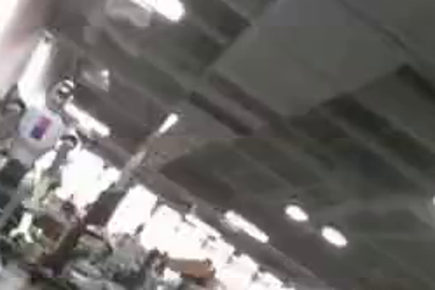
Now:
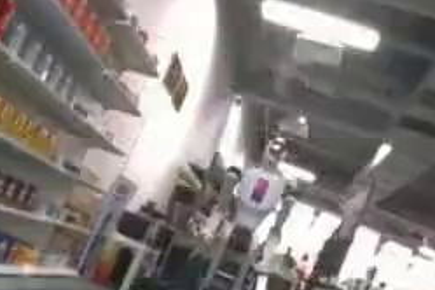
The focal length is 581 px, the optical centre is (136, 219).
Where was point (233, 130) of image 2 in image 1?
[37, 66]
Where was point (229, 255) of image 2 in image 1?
out of view
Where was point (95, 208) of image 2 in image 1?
out of view
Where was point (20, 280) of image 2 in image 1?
out of view
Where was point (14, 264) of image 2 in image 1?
out of view
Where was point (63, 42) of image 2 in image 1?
out of view
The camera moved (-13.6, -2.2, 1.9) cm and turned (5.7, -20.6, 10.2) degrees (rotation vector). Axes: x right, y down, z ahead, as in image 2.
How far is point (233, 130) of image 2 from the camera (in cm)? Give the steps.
Same point in image 1: (37, 66)
Lens distortion: small
Without the rotation = (37, 66) rotated by (-5.7, 20.6, -10.2) degrees = (227, 128)
Parallax in x = 227 - 233 = -6 px, too small to triangulate
Depth by eye: about 833.9 cm
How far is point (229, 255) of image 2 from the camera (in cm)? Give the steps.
Same point in image 1: out of view, so can't triangulate
Depth by eye: about 449.2 cm
